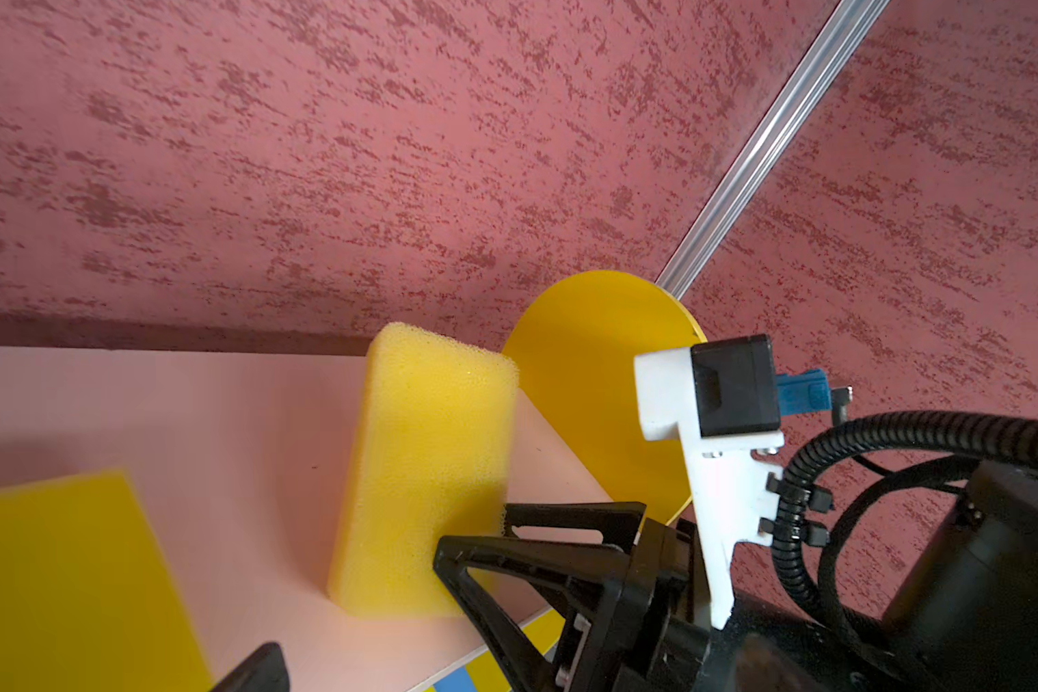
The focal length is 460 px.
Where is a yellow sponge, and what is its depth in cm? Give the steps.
Position in the image: (428, 474)
Edges: (404, 615), (452, 340)
Span in the image = √((452 - 404)² + (615 - 340)²) = 279 px
Actual span ≈ 11.0 cm
Depth = focal length · actual span / span in the image = 460 · 11.0 / 279 = 18.1 cm
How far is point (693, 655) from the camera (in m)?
0.14
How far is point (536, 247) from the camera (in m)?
0.49
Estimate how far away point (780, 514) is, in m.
0.17
